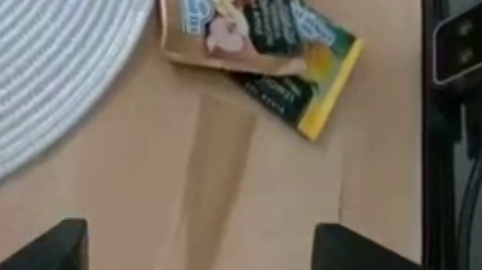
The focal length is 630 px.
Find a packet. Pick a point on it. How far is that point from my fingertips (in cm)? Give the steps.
Where the fingertips would meet: at (213, 254), depth ≈ 11.0 cm
Packet: at (226, 12), depth ≈ 31.8 cm
Ahead = object depth - fingertip depth = 31.8 - 11.0 = 20.8 cm
Right of the fingertips ≈ 2.6 cm
Down from the fingertips ≈ -8.6 cm
Total distance = sqrt(ahead^2 + right^2 + down^2) = sqrt(20.8^2 + 2.6^2 + (-8.6)^2) = 22.7 cm
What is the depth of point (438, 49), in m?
0.355
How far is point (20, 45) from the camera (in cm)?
27.6
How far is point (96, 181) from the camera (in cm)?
26.6
